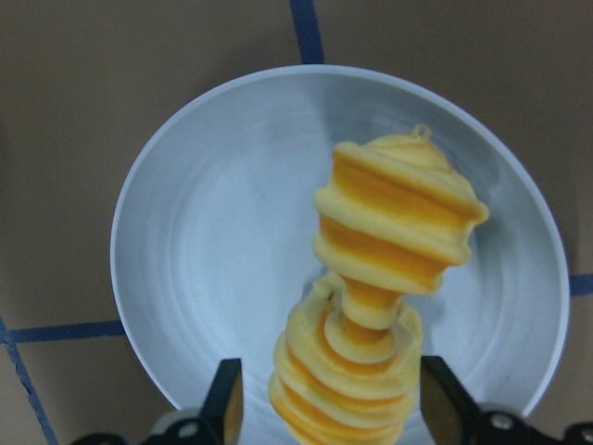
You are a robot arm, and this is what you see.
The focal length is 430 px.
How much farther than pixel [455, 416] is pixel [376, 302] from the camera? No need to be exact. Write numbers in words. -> four centimetres
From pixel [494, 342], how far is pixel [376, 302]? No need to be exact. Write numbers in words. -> eight centimetres
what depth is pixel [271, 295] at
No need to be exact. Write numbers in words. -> twenty-two centimetres
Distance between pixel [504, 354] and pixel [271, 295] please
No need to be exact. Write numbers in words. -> eleven centimetres
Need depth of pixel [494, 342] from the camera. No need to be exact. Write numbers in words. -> twenty centimetres
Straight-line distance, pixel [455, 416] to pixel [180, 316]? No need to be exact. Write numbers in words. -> sixteen centimetres
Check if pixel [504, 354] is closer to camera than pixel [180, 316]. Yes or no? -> yes
